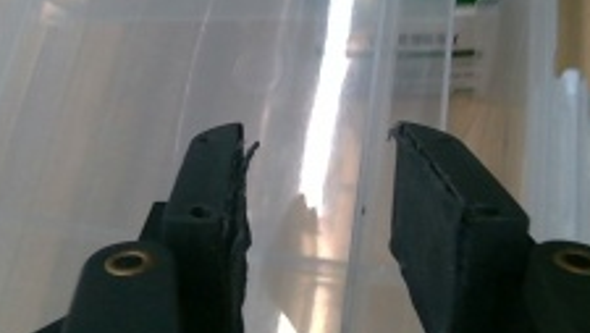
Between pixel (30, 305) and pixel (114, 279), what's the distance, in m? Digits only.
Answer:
0.27
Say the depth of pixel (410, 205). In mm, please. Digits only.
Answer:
106
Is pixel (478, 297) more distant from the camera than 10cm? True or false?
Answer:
false
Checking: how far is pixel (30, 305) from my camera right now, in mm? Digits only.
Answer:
309
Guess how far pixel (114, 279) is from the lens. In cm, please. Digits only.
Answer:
7
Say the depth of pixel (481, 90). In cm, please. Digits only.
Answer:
27
